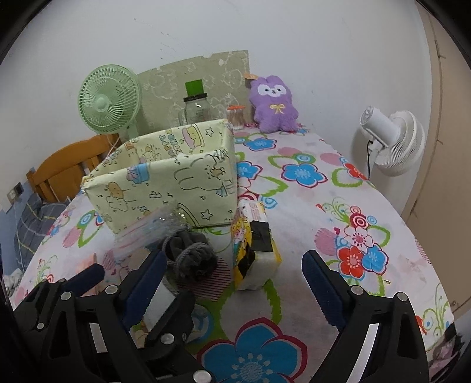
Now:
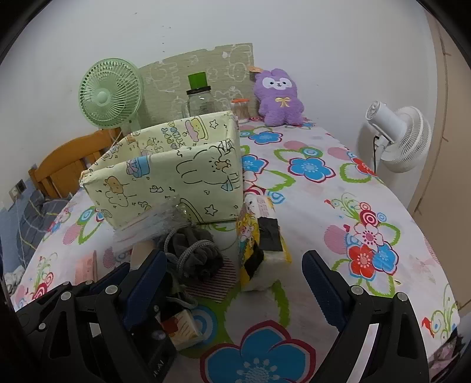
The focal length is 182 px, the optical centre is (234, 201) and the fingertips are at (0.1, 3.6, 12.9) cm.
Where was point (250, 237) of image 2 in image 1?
[243, 239]
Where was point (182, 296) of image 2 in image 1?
[180, 296]
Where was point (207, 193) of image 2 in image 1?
[203, 199]
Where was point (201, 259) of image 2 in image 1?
[196, 260]
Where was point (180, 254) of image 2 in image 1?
[176, 256]
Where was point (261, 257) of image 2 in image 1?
[252, 257]
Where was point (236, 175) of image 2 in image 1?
[230, 181]
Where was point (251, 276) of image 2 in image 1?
[244, 276]
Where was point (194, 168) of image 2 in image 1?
[191, 175]
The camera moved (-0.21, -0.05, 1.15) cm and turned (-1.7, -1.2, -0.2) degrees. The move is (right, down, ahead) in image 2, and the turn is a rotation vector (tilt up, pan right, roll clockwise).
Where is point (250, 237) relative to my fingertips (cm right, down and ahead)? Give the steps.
Match in image 1: (243, 239)
Lens distortion: small
Corrected for the turn = (243, 239) rotated by (1.7, 1.2, 0.2) degrees = (247, 233)
Parallax in y = 233 - 237 = -4 px, too small to triangulate
Depth by eye ~ 14.2 cm
Right of the camera = (x - centre x) * depth / focal length = (250 - 234) * 14.2 / 182 = 1.2 cm
Down from the camera = (y - centre y) * depth / focal length = (237 - 201) * 14.2 / 182 = 2.8 cm
Offset = (right, down, depth) - fingertips = (1.2, 2.8, 14.2) - (0.1, 3.6, 12.9) = (1.1, -0.8, 1.3) cm
Would the fingertips close on that exact spot? maybe
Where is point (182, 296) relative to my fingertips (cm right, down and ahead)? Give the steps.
Match in image 1: (180, 296)
Lens distortion: too large to triangulate
Depth by eye ~ 13.3 cm
Right of the camera ~ -4.3 cm
Down from the camera ~ 7.9 cm
Offset = (right, down, depth) - fingertips = (-4.3, 7.9, 13.3) - (0.1, 3.6, 12.9) = (-4.4, 4.3, 0.4) cm
Would the fingertips close on that exact spot? no
